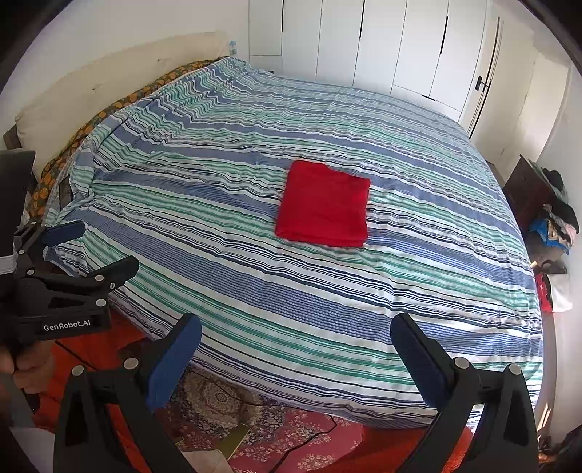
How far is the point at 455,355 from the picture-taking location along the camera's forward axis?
30.5 cm

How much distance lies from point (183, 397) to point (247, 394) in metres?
0.250

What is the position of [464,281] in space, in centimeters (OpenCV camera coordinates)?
(39.3, 7.2, 39.9)

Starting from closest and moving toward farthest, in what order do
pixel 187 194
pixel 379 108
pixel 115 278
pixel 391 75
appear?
pixel 115 278
pixel 187 194
pixel 379 108
pixel 391 75

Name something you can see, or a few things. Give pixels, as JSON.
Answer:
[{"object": "dark nightstand", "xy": [527, 192]}]

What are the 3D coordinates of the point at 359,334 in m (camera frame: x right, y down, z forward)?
(0.110, 0.139, 0.338)

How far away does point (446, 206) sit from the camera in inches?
21.31

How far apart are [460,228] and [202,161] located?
785mm

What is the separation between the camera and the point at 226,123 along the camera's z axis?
0.782 meters

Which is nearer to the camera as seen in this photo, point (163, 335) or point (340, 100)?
point (163, 335)

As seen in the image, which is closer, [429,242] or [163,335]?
[163,335]

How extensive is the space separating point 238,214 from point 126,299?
30.9 centimetres

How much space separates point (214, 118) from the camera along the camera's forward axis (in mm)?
819

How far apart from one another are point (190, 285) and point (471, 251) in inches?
25.99

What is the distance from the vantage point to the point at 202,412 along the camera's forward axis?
59.9 centimetres

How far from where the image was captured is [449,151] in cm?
78.5

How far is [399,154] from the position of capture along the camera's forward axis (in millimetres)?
692

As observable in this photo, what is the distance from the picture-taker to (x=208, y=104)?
2.887ft
